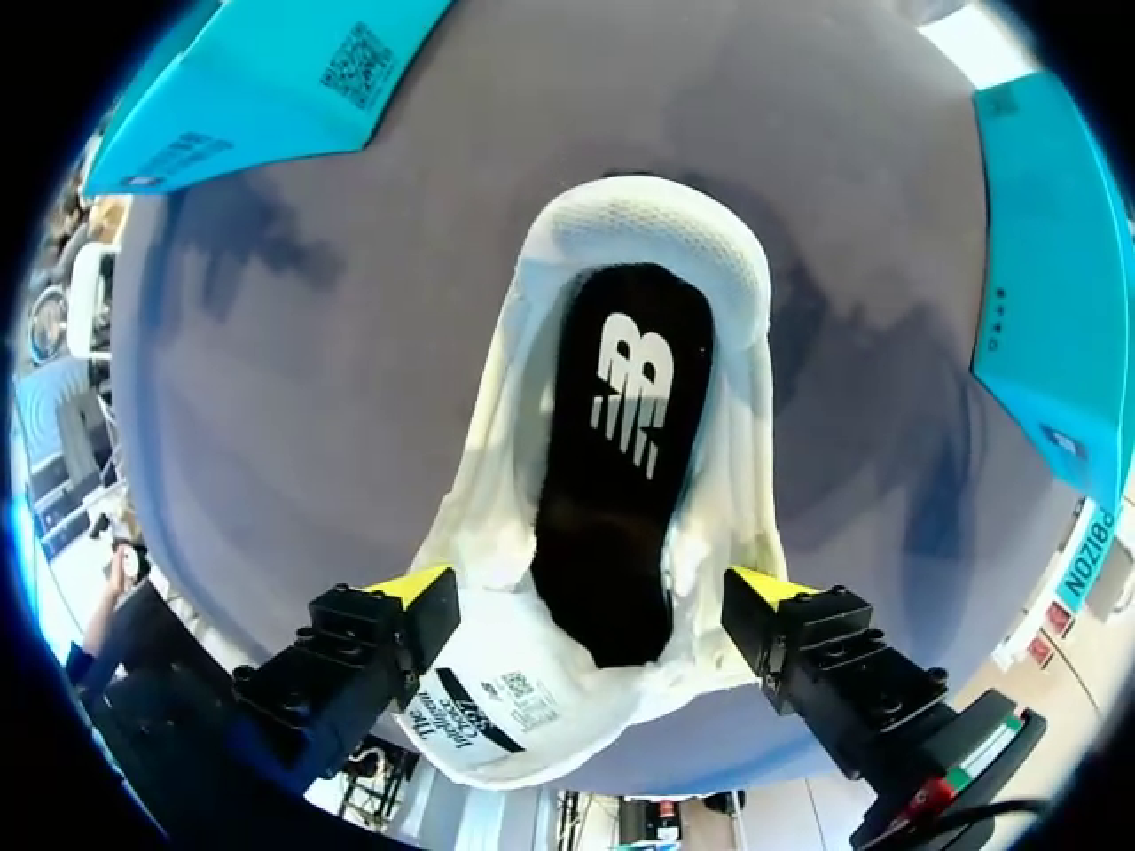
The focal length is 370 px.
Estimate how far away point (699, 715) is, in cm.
26.2
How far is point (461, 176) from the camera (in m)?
0.142
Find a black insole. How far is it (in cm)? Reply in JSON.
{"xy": [635, 344], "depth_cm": 13.1}
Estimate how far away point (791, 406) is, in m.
0.174
